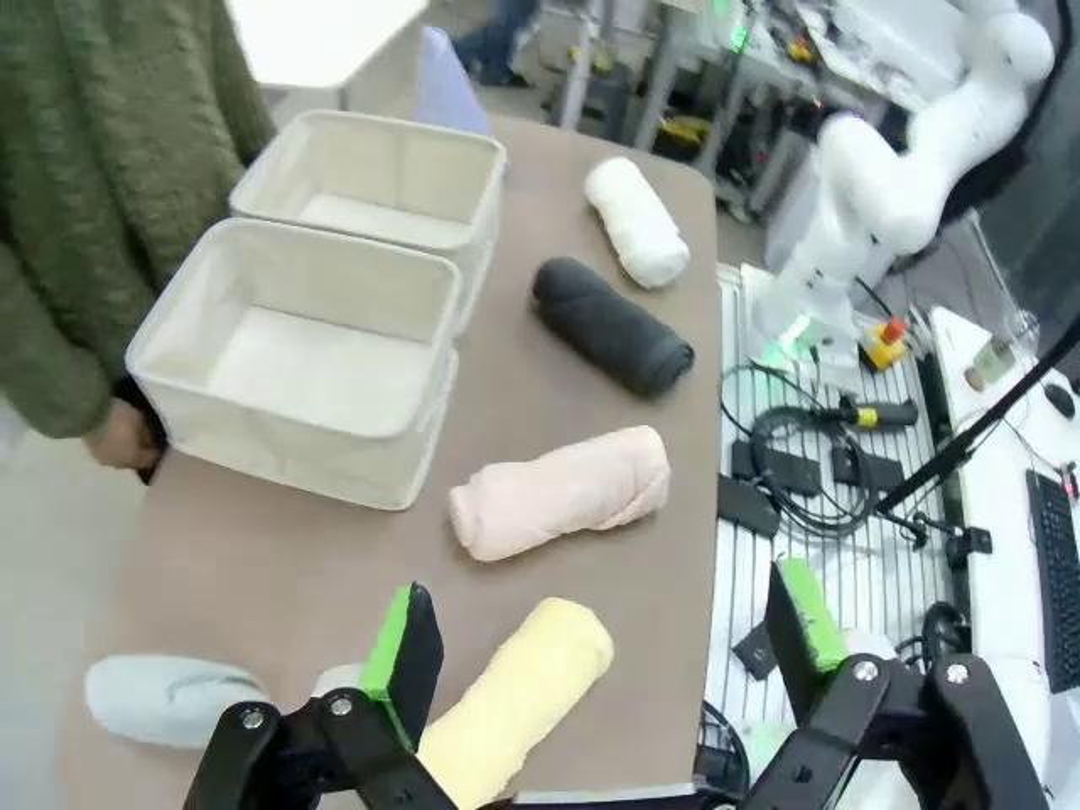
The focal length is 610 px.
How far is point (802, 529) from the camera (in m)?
0.833
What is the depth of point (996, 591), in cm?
74.5
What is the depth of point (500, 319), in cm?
74.7
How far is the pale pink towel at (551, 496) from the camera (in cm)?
58.3
